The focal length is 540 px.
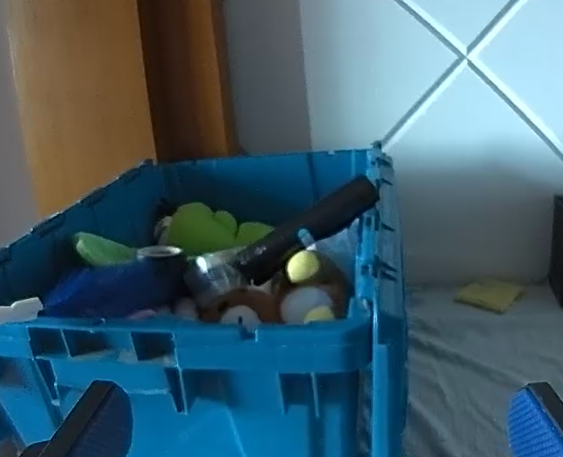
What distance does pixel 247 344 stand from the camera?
340mm

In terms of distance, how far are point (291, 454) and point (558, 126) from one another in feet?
2.59

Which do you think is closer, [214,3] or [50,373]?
[50,373]

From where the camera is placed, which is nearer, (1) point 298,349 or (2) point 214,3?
(1) point 298,349

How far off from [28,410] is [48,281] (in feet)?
0.62

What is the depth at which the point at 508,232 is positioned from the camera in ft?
3.19

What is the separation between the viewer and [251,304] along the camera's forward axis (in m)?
0.52

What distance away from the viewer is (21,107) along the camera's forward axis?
3.196 ft

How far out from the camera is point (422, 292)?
3.288 ft

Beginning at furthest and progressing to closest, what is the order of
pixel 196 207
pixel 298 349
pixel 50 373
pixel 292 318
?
pixel 196 207
pixel 292 318
pixel 50 373
pixel 298 349

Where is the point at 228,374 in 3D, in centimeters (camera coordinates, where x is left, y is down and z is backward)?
(3.8, 10.0, -36.5)

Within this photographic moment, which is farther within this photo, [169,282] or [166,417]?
[169,282]

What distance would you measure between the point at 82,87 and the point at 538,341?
0.90 meters

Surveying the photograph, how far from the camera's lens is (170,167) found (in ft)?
3.03

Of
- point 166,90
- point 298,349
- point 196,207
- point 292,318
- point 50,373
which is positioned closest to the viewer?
point 298,349

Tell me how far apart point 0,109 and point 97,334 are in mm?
1085

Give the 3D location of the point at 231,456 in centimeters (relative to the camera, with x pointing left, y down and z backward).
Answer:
(4.2, 18.2, -40.7)

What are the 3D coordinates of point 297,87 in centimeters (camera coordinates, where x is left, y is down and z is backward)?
(-2.8, -26.4, -99.0)

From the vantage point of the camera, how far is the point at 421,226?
1.01m

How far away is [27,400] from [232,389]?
0.666 ft

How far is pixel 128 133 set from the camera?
3.062 feet

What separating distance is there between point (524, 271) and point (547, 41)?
446 millimetres

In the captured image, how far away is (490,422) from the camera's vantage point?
626 millimetres
